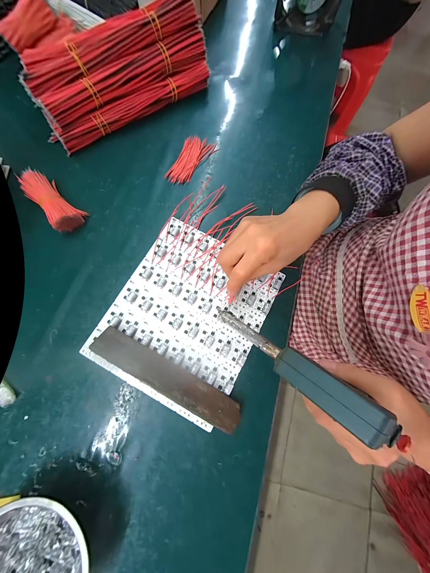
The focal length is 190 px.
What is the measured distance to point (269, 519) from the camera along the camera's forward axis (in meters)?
0.80

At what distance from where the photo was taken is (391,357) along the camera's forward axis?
0.22 meters

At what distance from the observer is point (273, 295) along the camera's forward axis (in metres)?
0.29

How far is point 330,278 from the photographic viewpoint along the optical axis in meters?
0.32

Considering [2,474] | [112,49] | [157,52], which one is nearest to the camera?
[2,474]

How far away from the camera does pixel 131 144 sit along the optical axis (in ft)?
1.12

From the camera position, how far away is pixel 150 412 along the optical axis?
24.7 centimetres

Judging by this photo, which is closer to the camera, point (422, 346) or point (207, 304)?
point (422, 346)

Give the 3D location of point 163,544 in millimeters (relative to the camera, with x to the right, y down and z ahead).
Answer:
(-59, 293, 217)

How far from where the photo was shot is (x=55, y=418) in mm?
241

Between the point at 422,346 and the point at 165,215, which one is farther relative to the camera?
the point at 165,215

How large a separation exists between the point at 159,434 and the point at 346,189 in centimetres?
39.6

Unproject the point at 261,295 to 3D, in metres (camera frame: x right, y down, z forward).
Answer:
(0.070, 0.014, 0.287)

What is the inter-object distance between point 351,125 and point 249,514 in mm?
1920

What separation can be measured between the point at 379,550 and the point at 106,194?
1.61m

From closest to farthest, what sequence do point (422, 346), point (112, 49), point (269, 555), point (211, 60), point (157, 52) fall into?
point (422, 346) → point (112, 49) → point (157, 52) → point (211, 60) → point (269, 555)

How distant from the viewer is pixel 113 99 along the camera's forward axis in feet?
1.02

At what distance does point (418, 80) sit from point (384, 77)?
224mm

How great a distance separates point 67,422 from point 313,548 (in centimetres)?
123.1

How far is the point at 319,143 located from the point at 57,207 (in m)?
0.45

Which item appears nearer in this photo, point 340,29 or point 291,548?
point 340,29

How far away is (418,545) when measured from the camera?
74.4 centimetres

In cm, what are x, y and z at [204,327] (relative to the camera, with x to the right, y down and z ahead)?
(-1.4, 5.9, 27.3)
